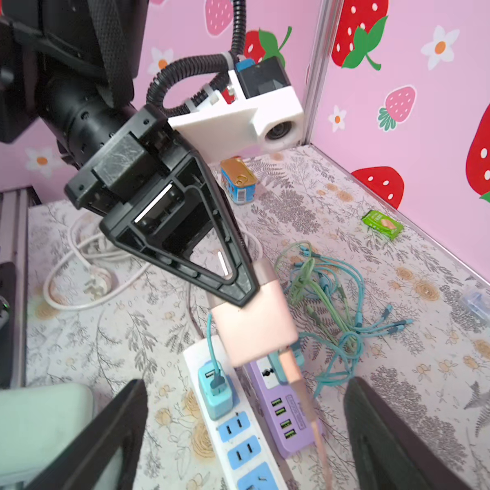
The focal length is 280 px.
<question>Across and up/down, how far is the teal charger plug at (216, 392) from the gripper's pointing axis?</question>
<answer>2.7 cm left; 16.3 cm down.</answer>
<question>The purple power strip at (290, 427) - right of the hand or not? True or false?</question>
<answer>True.</answer>
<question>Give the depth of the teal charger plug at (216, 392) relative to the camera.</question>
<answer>27.3 cm.</answer>
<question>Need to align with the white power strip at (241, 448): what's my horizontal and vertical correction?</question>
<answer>0.3 cm left; 22.4 cm down.</answer>
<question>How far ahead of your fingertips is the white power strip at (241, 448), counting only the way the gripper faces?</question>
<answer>10.2 cm.</answer>
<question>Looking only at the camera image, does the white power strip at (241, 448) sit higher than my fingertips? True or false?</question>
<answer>False.</answer>
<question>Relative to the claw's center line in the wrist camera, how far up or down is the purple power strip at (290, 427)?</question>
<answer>22.1 cm down.</answer>
